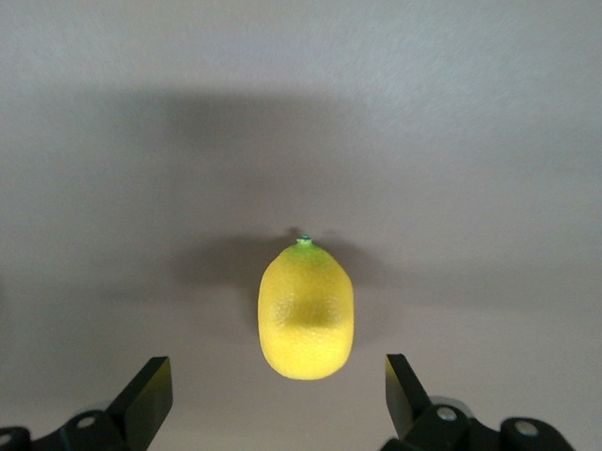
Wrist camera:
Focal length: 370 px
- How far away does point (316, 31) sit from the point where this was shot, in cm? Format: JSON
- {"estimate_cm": 20.0}
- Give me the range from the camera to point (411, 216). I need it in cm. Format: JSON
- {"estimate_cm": 23.5}
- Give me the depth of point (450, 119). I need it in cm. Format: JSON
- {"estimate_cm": 21.3}
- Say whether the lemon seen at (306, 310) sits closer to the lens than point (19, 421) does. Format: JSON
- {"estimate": true}
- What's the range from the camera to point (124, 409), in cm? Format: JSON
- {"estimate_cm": 11.3}
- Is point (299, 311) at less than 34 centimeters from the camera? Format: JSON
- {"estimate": true}
